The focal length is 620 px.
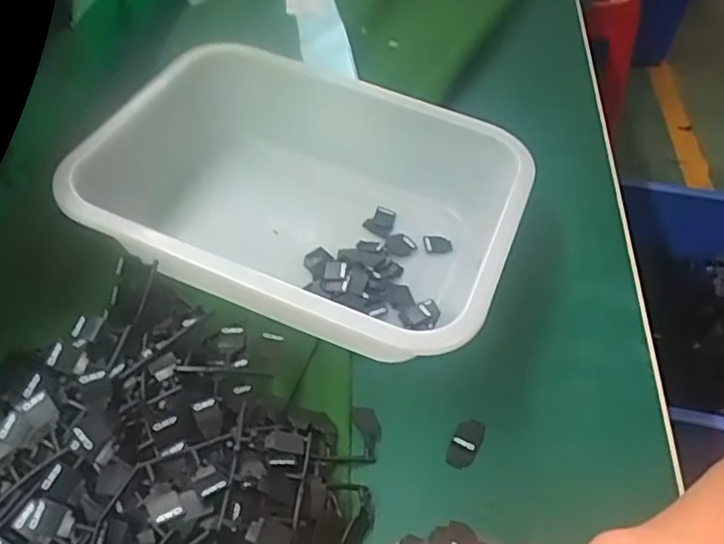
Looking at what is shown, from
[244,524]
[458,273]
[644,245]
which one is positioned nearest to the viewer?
[244,524]

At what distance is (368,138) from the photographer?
0.433 metres

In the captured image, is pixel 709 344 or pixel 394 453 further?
pixel 709 344

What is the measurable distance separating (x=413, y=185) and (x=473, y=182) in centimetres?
4.3

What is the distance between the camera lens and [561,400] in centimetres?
34.9

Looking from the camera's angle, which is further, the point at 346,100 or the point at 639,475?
the point at 346,100

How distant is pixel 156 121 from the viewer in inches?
16.77

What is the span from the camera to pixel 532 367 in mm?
374

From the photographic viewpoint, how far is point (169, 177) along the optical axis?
431 mm

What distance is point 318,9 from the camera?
0.626 m

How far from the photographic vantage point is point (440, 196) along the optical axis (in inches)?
17.17

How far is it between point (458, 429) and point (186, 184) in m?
0.249

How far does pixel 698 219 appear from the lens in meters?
1.123

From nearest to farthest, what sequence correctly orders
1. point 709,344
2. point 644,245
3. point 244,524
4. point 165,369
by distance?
1. point 244,524
2. point 165,369
3. point 709,344
4. point 644,245

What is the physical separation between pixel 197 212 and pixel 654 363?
0.309m

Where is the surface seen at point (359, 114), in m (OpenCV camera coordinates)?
(-0.002, -0.108, 0.429)

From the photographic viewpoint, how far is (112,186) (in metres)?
0.424

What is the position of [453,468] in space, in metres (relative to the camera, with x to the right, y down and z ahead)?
(0.047, 0.102, 0.323)

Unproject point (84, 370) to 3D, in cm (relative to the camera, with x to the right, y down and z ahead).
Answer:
(-13.6, 4.8, 30.5)

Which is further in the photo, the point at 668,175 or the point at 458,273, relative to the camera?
the point at 668,175

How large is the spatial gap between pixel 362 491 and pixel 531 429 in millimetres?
101

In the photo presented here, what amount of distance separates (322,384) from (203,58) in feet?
0.786
